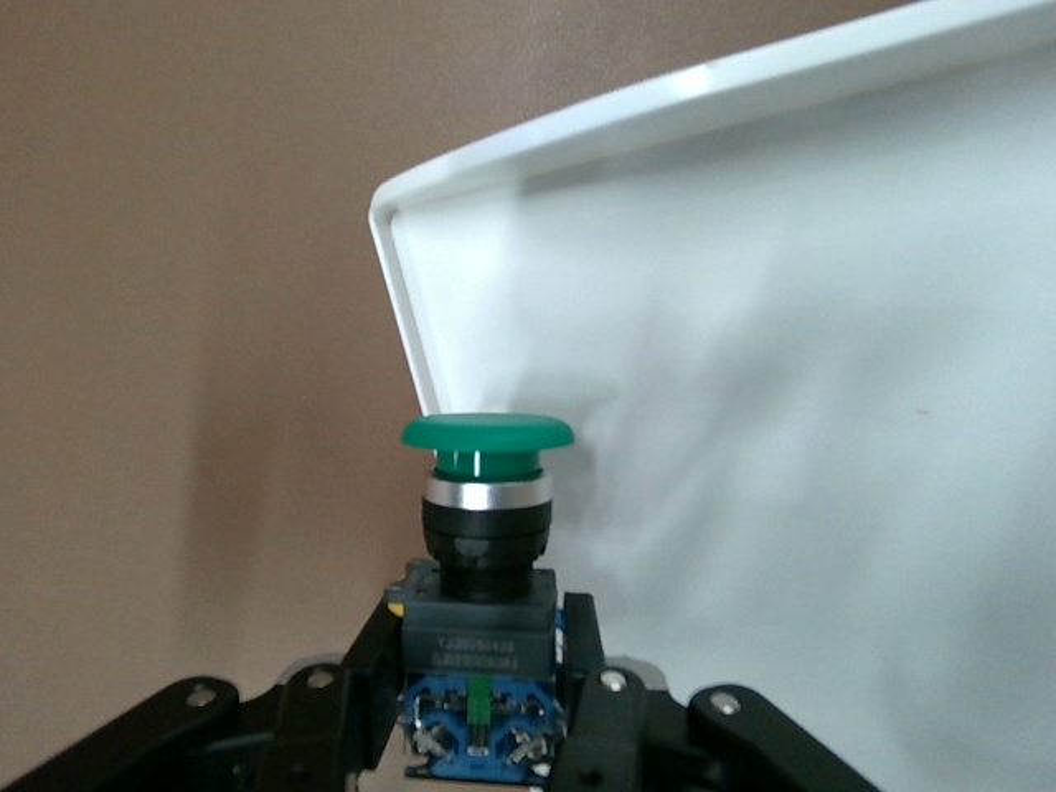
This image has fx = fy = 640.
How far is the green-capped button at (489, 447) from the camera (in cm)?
14.7
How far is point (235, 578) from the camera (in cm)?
32.3
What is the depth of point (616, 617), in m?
0.217
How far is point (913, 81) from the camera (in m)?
0.145
